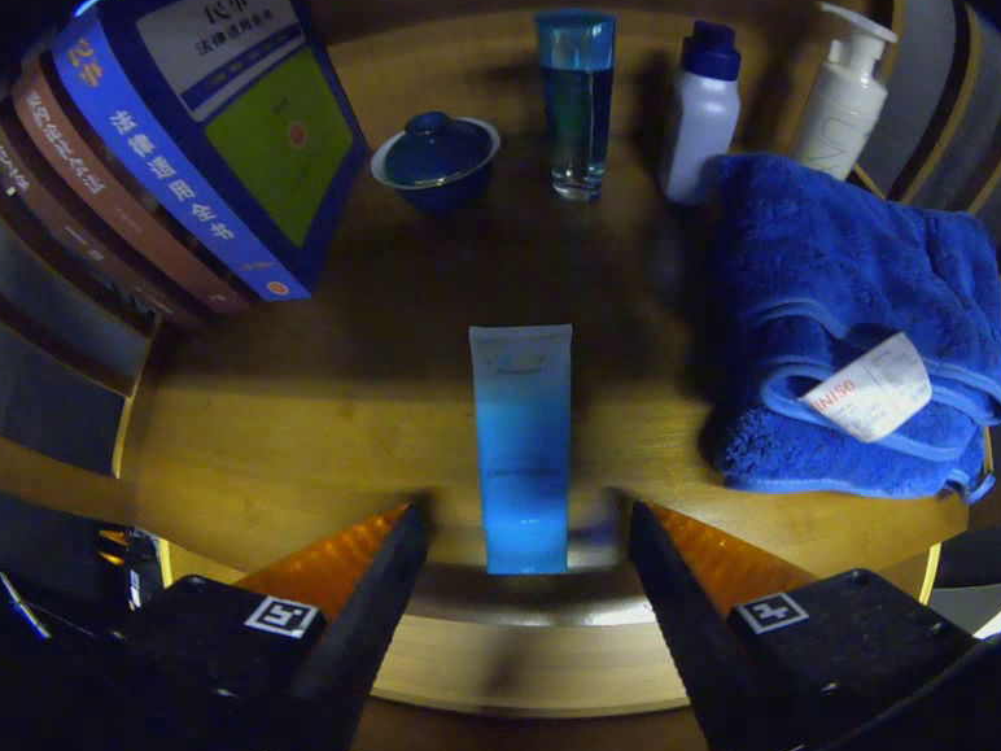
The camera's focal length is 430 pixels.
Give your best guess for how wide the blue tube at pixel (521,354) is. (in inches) 1.4 in, roughly.
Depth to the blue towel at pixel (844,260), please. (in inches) 4.6 in.
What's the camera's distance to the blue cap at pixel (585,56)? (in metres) 0.142 m, roughly.
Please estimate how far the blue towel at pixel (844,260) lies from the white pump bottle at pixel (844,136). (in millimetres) I get 127 mm.
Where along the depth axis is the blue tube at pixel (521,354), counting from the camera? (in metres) 0.181 m, roughly.
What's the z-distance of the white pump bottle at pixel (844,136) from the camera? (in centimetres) It's about 15.8 cm away.
